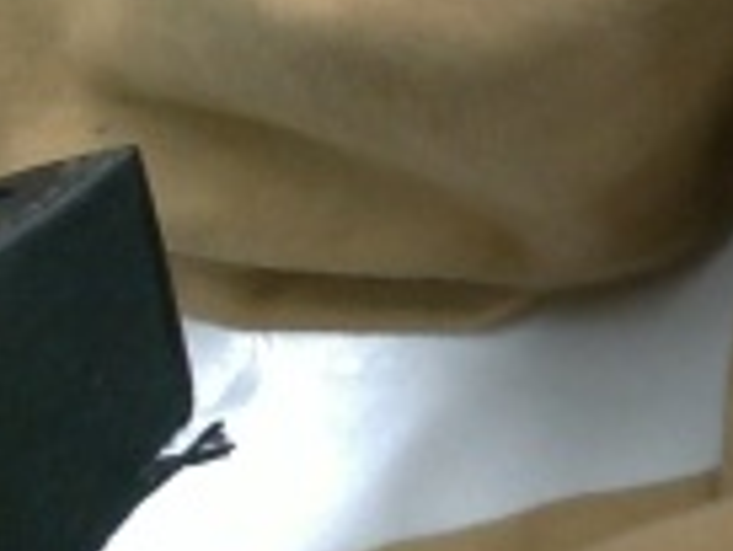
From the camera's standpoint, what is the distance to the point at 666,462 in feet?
0.497

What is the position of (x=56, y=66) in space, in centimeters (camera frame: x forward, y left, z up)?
(13.1, 3.0, 2.1)

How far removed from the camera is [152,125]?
0.129 m

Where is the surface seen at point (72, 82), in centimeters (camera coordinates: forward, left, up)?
(13.1, 2.9, 2.0)

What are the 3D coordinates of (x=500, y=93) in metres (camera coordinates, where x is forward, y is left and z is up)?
(0.091, -0.011, 0.014)

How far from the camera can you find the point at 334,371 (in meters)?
0.163

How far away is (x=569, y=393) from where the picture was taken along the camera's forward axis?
0.512 ft

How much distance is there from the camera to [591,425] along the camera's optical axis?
0.155 meters

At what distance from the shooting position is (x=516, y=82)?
0.292 feet

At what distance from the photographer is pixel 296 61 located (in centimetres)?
9.7

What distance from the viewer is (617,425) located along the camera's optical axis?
0.505 ft

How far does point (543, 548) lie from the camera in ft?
0.480
